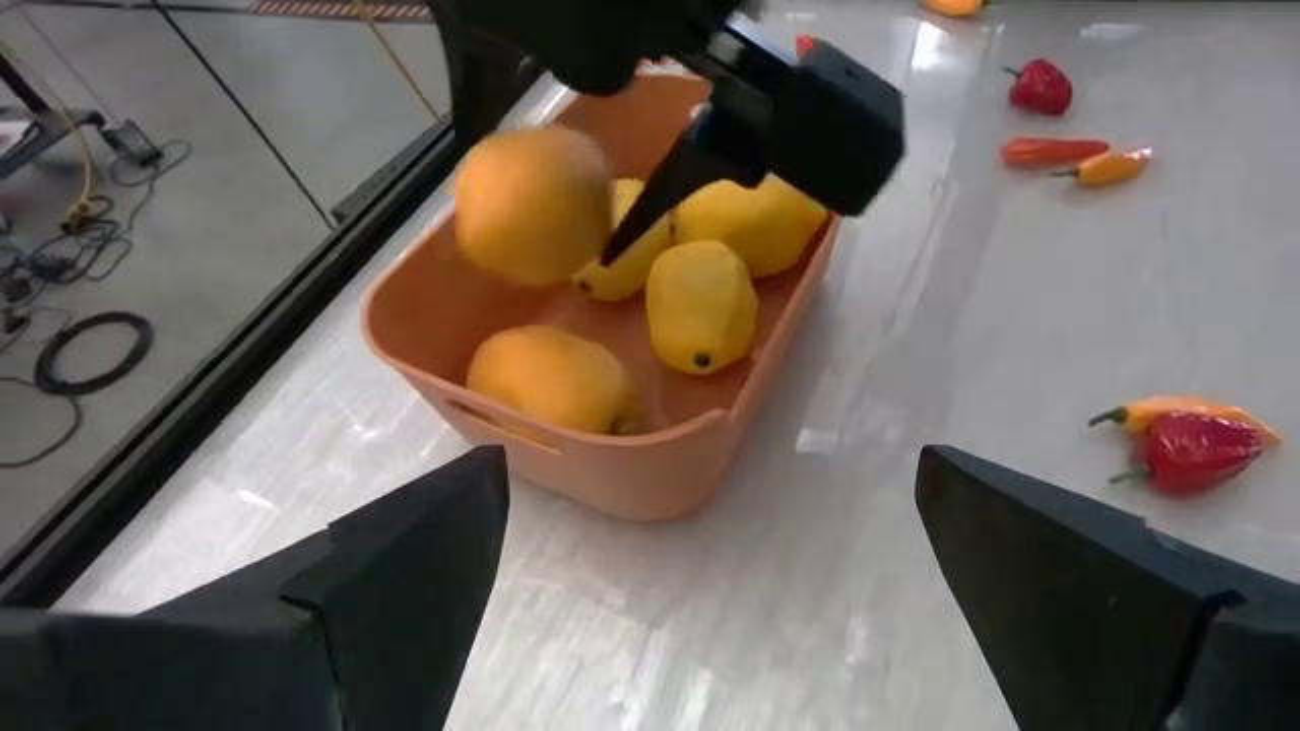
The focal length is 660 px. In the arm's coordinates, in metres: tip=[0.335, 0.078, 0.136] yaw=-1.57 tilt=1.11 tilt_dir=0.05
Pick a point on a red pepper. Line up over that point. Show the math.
Red pepper: pixel (1199, 447)
Going straight down, the gripper lands at: (737, 727)
Offset right in the image ≈ 0.170 m
Offset up in the image ≈ 0.076 m
Image right, in the arm's axes = (cos(yaw), sin(yaw)) = (cos(-1.57), sin(-1.57)) = (0.001, -1.000)
Image up, in the arm's axes = (-sin(yaw), cos(yaw)) = (1.000, 0.001)
Move = offset right × image right + offset up × image up = 0.170 × (0.001, -1.000) + 0.076 × (1.000, 0.001) = (0.076, -0.170) m
Target = tip + move = (0.335, 0.078) + (0.076, -0.170) = (0.411, -0.092) m
Distance to move = √(0.076² + (-0.170)²) = 0.186 m
Lined up before moving (within 0.02 m)? 0.186 ≥ 0.02, so no
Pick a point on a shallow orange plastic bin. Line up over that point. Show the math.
Shallow orange plastic bin: pixel (646, 476)
Going straight down, the gripper lands at: (737, 727)
Offset right in the image ≈ -0.022 m
Offset up in the image ≈ 0.060 m
Image right, in the arm's axes = (cos(yaw), sin(yaw)) = (cos(-1.57), sin(-1.57)) = (0.001, -1.000)
Image up, in the arm's axes = (-sin(yaw), cos(yaw)) = (1.000, 0.001)
Move = offset right × image right + offset up × image up = -0.022 × (0.001, -1.000) + 0.060 × (1.000, 0.001) = (0.060, 0.022) m
Target = tip + move = (0.335, 0.078) + (0.060, 0.022) = (0.395, 0.100) m
Distance to move = √(0.060² + 0.022²) = 0.064 m
Lined up before moving (within 0.02 m)? 0.064 ≥ 0.02, so no
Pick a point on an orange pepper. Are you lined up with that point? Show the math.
Orange pepper: pixel (1130, 415)
Going straight down, the gripper lands at: (737, 727)
Offset right in the image ≈ 0.160 m
Offset up in the image ≈ 0.098 m
Image right, in the arm's axes = (cos(yaw), sin(yaw)) = (cos(-1.57), sin(-1.57)) = (0.001, -1.000)
Image up, in the arm's axes = (-sin(yaw), cos(yaw)) = (1.000, 0.001)
Move = offset right × image right + offset up × image up = 0.160 × (0.001, -1.000) + 0.098 × (1.000, 0.001) = (0.098, -0.160) m
Target = tip + move = (0.335, 0.078) + (0.098, -0.160) = (0.433, -0.082) m
Distance to move = √(0.098² + (-0.160)²) = 0.188 m
Lined up (within 0.02 m)? 0.188 ≥ 0.02, so no
